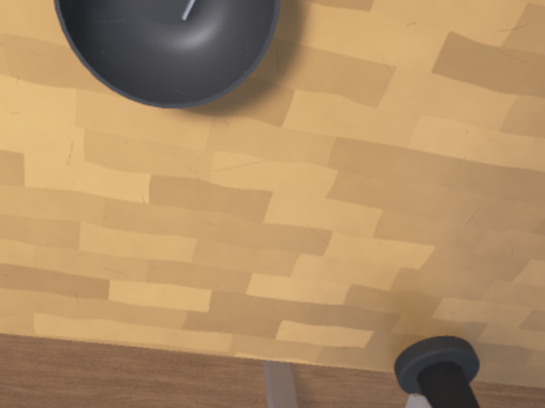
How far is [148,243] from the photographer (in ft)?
1.521

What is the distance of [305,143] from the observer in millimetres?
424

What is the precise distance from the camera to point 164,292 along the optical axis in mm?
500

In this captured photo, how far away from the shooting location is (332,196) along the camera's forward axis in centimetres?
45.7

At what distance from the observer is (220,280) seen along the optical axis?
0.499m

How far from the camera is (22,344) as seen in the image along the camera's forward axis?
5.256 ft

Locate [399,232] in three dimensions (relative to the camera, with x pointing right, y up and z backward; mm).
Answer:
(114, -26, -489)

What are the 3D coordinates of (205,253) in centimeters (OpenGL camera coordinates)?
(-6.2, -4.5, -47.7)

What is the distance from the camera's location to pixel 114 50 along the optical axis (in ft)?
1.123

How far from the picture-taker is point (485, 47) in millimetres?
398

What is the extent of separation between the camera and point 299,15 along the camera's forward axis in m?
0.367

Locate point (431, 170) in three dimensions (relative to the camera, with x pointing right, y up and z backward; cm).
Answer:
(13.0, 2.6, -45.4)
